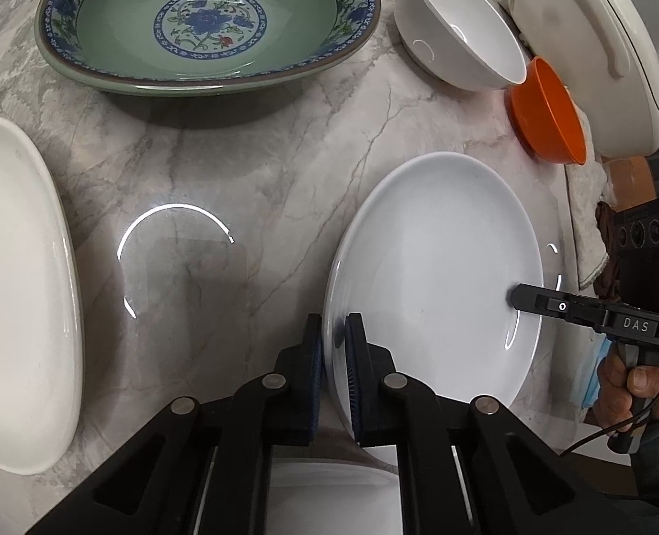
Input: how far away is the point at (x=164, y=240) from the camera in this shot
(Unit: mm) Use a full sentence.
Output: The distance from the camera to the point at (x=164, y=240) is 91 millimeters.
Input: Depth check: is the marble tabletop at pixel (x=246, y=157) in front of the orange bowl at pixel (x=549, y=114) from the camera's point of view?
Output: Yes
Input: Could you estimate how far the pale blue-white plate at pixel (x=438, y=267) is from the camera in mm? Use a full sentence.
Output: From where the picture was taken, the pale blue-white plate at pixel (x=438, y=267) is about 134 millimeters away.
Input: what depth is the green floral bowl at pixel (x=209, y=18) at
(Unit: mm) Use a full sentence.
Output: The distance from the camera to the green floral bowl at pixel (x=209, y=18) is 92 millimeters.
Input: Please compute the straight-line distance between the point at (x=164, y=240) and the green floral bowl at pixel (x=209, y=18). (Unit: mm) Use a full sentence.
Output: Between the point at (x=164, y=240) and the green floral bowl at pixel (x=209, y=18), the distance is 107 millimeters.
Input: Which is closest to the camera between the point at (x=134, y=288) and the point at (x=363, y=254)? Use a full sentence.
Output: Of the point at (x=134, y=288) and the point at (x=363, y=254), the camera is closer to the point at (x=134, y=288).
